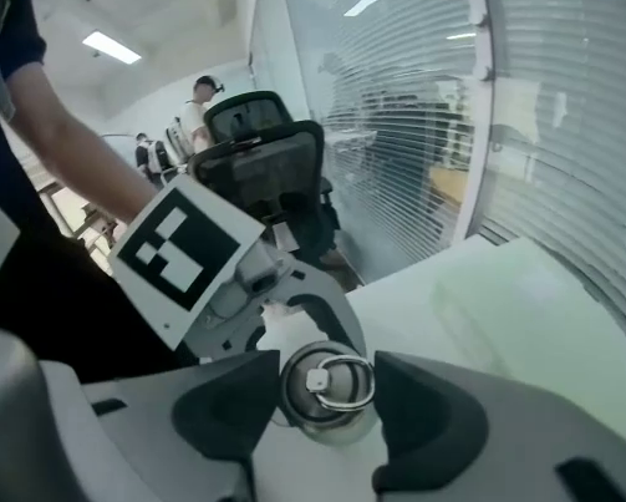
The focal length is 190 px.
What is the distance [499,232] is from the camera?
0.937ft

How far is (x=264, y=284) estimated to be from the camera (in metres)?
0.138

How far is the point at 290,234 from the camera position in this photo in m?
0.811

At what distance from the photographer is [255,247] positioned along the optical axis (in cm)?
13.0

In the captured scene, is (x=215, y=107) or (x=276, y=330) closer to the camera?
(x=276, y=330)

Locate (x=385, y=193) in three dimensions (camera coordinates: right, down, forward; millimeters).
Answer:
(274, -222, 672)

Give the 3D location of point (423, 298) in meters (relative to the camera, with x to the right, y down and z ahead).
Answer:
(0.170, 0.072, 0.254)

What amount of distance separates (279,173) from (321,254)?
429 millimetres

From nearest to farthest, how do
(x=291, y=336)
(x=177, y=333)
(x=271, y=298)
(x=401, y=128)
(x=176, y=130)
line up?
(x=177, y=333), (x=271, y=298), (x=291, y=336), (x=401, y=128), (x=176, y=130)

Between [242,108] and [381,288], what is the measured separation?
64.2cm

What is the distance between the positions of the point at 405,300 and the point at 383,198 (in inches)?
21.03

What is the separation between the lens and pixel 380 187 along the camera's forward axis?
691 mm

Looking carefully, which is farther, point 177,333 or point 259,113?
point 259,113

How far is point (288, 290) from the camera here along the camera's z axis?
150 millimetres

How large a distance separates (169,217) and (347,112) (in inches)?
32.51

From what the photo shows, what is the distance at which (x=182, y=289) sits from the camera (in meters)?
0.110

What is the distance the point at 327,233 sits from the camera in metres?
0.921

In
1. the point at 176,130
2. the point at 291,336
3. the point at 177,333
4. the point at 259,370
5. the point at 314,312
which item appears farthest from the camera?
the point at 176,130

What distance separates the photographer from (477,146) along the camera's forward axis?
0.265m

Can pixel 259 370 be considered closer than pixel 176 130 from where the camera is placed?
Yes

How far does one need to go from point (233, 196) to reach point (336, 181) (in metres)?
0.609

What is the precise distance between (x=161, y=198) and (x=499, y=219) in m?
0.514

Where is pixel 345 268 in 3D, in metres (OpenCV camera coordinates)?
(0.235, 0.127, 1.342)
